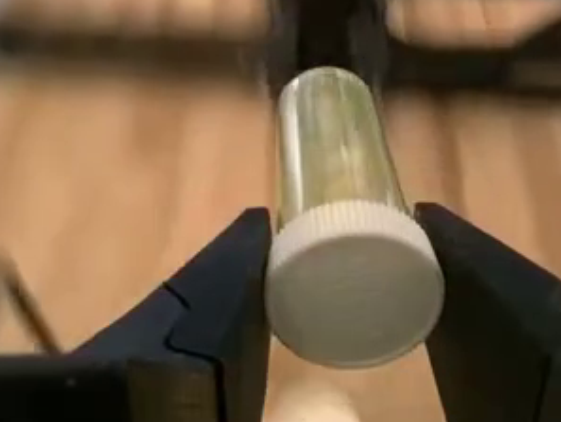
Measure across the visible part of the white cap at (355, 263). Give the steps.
Real size ≈ 2.4 cm
Endpoints: (355, 201), (355, 366)
Size in pixels = 366 - 201 = 165 px
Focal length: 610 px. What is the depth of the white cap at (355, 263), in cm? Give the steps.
Depth = focal length * real size / size in pixels = 610 * 2.4 / 165 = 8.9 cm
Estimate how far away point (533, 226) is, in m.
0.493
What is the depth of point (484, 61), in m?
0.589
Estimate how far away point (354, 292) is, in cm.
8.5
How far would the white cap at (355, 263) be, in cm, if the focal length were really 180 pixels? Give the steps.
Depth = focal length * real size / size in pixels = 180 * 2.4 / 165 = 2.6 cm
